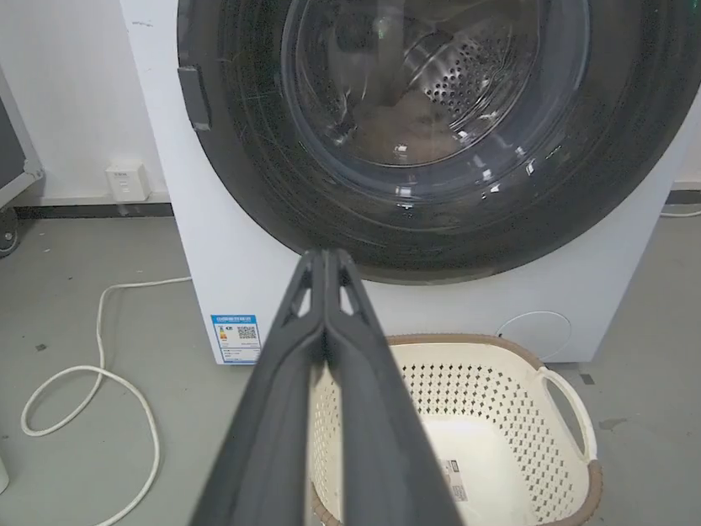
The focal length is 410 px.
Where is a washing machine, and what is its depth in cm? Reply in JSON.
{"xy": [424, 100], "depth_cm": 47.7}
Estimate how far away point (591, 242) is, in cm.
52.5
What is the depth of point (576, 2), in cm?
38.8
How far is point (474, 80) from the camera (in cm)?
46.1
